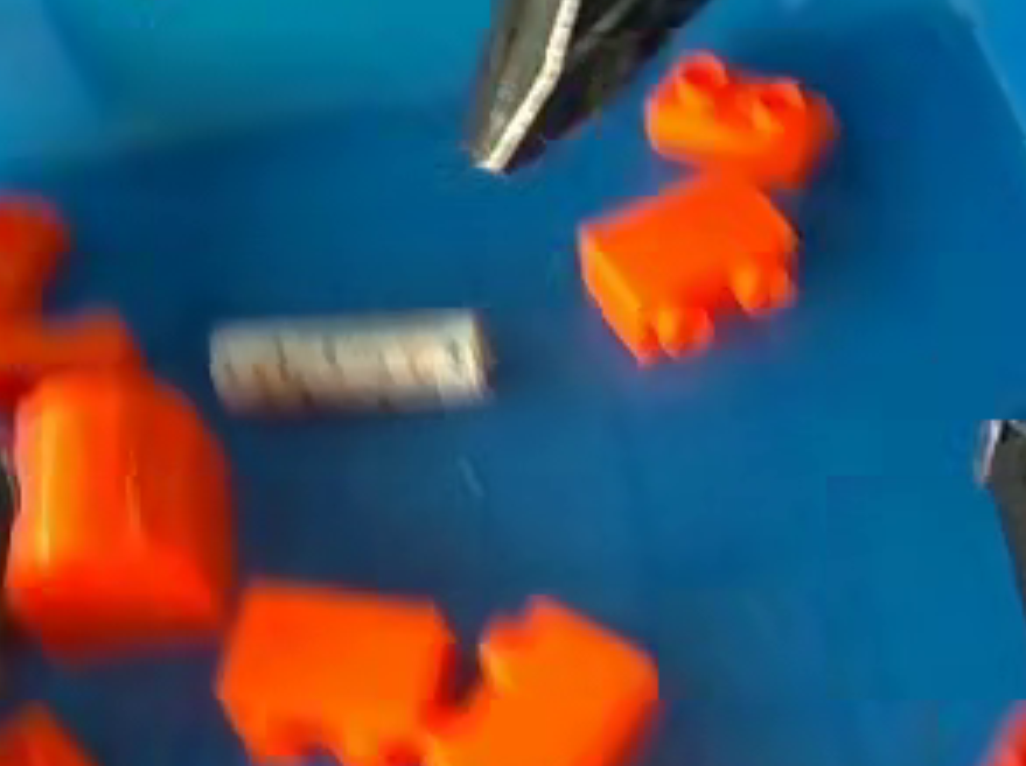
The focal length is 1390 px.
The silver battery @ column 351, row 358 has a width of 1.5 cm.
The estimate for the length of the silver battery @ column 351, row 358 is 4.7 cm.
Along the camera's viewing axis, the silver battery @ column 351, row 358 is 23.2 cm out.
